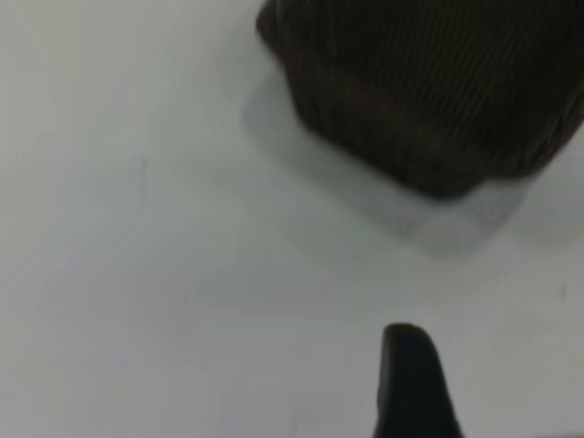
**i need the depth for pixel [566, 221]
Answer in a sentence.**
The z-distance from the camera to pixel [566, 221] is 50.1 cm.

**Range to pixel [315, 12]? Answer in a sentence.**
Seen from the camera, pixel [315, 12] lies at a depth of 46.7 cm.

**Camera-to-pixel [147, 382] range? Answer in a sentence.**
Looking through the camera, pixel [147, 382] is about 44.1 cm away.

**Using depth, how far is pixel [322, 83] from pixel [566, 221]? Answer in a sentence.**
A string stretched from pixel [322, 83] to pixel [566, 221] would measure 20.9 cm.

**Which is the more faraway one, pixel [20, 181] or pixel [322, 83]? Answer in a sentence.**
Of the pair pixel [20, 181] and pixel [322, 83], the one farther out is pixel [20, 181].

**Say the depth of pixel [476, 414]. Answer in a sentence.**
Pixel [476, 414] sits 43.8 cm from the camera.

